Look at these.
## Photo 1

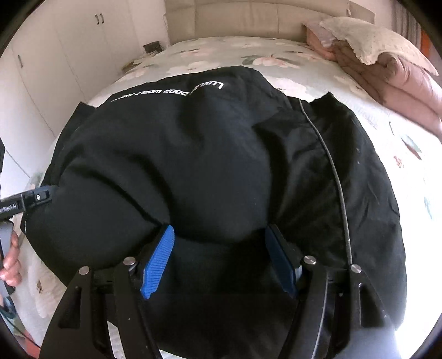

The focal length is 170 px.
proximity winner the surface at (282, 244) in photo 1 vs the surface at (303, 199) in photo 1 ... The surface at (282, 244) in photo 1.
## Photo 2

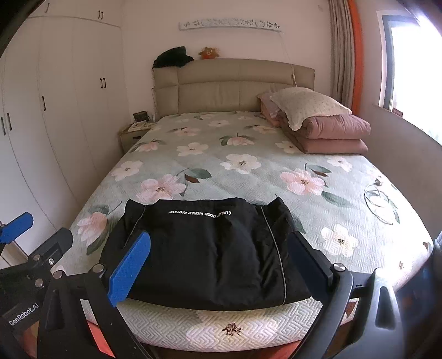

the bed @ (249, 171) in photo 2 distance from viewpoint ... 80.9 cm.
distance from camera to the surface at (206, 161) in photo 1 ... 12.2 cm.
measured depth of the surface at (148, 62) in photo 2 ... 160.2 cm.
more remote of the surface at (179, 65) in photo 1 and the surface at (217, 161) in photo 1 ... The surface at (179, 65) in photo 1.
